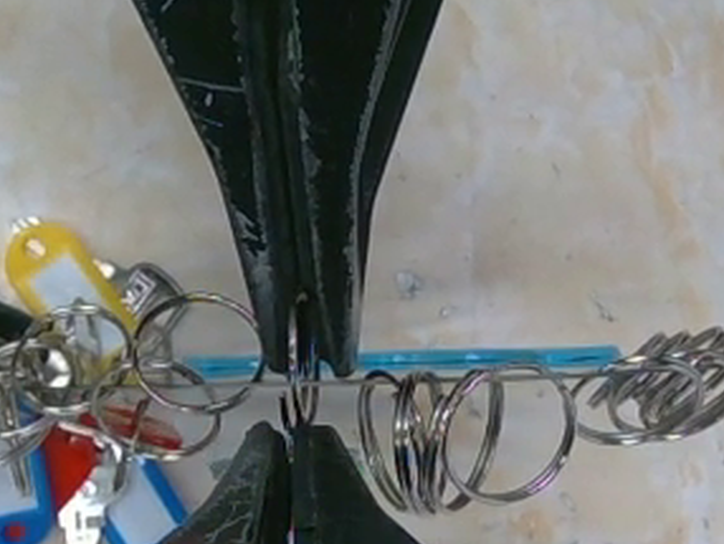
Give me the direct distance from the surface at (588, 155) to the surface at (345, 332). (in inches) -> 7.5 inches
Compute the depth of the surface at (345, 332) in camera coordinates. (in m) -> The camera is 0.151 meters from the surface at (345, 332).
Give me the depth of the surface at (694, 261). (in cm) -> The camera is 32.9 centimeters from the surface at (694, 261).
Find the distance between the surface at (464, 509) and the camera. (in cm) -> Looks like 30.1 centimeters.
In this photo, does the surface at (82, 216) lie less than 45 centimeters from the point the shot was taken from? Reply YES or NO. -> YES
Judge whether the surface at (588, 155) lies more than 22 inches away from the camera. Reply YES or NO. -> NO
